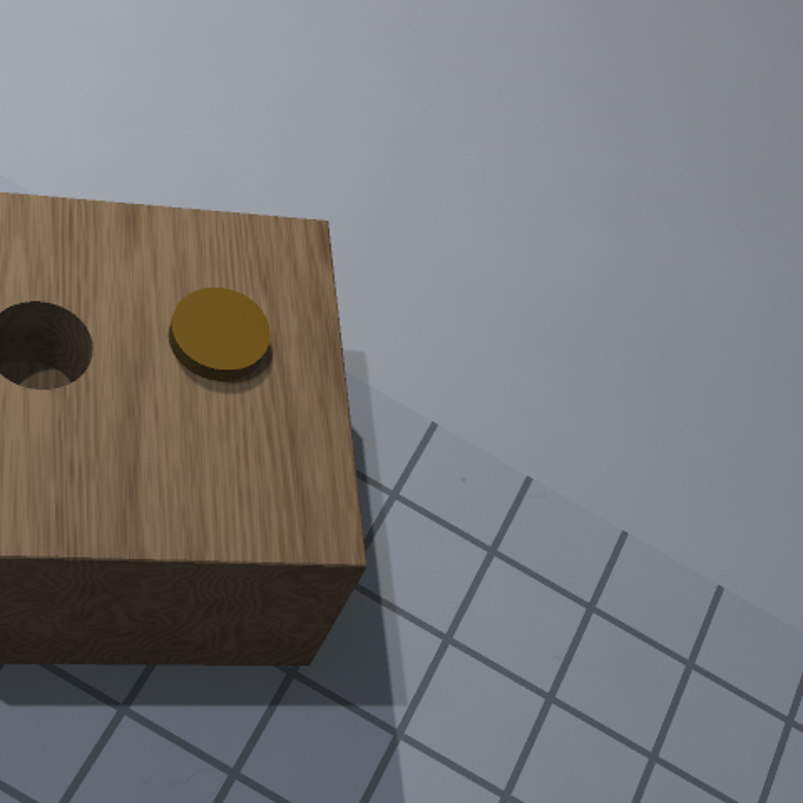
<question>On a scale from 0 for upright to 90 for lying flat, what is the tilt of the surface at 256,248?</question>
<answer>90°</answer>
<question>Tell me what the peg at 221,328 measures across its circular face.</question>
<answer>31 millimetres</answer>
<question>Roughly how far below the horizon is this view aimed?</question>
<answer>54°</answer>
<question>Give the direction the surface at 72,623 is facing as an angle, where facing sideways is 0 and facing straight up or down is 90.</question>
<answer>0°</answer>
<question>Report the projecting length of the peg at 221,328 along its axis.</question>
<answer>6 millimetres</answer>
